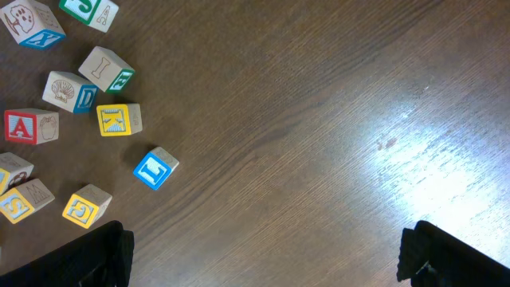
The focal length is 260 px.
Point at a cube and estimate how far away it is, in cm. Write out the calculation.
Pixel: (30, 123)
Opposite edges: (31, 108), (31, 143)
Apparent size = 143 - 108 = 35 px
Real size ≈ 3.6 cm
Depth = focal length · real size / apparent size = 260 · 3.6 / 35 = 26.7 cm
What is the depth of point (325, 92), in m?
0.29
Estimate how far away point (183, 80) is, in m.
0.28
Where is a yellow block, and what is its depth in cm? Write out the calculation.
Pixel: (80, 211)
Opposite edges: (67, 204), (94, 218)
Apparent size = √((94 - 67)² + (218 - 204)²) = 30 px
Real size ≈ 3.1 cm
Depth = focal length · real size / apparent size = 260 · 3.1 / 30 = 26.9 cm
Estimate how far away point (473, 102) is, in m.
0.29
